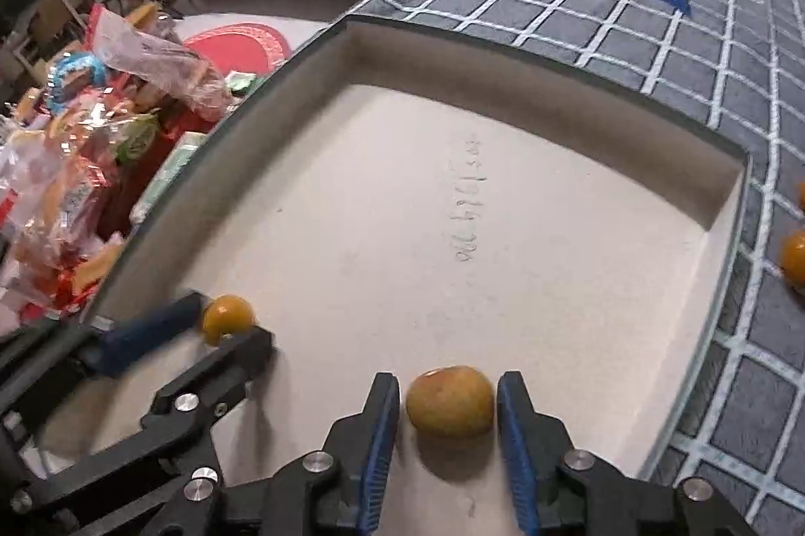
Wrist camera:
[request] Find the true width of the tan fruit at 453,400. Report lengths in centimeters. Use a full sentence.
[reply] The breadth of the tan fruit at 453,400 is about 2.5 cm.
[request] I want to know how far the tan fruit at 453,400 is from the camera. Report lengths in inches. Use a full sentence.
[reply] The tan fruit at 453,400 is at a depth of 4.2 in.
